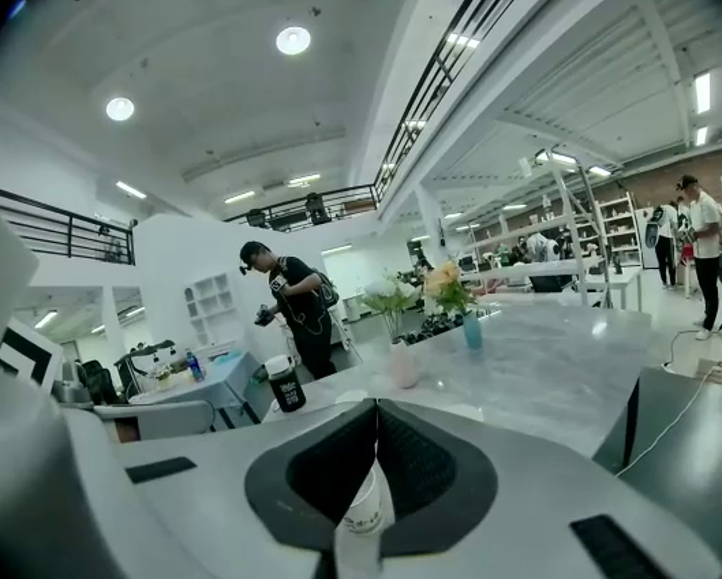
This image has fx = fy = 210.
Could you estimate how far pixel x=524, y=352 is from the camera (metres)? 0.45 m
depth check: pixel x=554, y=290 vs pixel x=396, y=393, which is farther Pixel x=554, y=290
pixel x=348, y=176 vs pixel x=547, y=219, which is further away Pixel x=348, y=176
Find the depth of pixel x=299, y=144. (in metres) 5.24 m
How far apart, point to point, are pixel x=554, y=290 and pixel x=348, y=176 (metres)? 6.05 m
